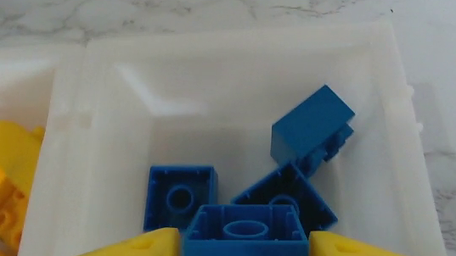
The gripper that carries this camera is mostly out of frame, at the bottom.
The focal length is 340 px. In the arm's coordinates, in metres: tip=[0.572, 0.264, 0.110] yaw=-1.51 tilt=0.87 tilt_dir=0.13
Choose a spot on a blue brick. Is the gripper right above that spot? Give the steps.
Blue brick: at (244, 230)
Going straight down, the gripper lands at: (244, 247)
Offset right in the image ≈ -0.001 m
Offset up in the image ≈ 0.005 m
Image right, in the arm's axes = (cos(yaw), sin(yaw)) = (cos(-1.51), sin(-1.51)) = (0.061, -0.998)
Image up, in the arm's axes = (-sin(yaw), cos(yaw)) = (0.998, 0.061)
Move = offset right * image right + offset up * image up = -0.001 * (0.061, -0.998) + 0.005 * (0.998, 0.061) = (0.005, 0.001) m
New position = tip + move = (0.572, 0.264) + (0.005, 0.001) = (0.577, 0.265) m
Length of the move = sqrt(0.005^2 + 0.001^2) = 0.005 m
Lined up (within 0.02 m)? 0.005 < 0.02, so yes
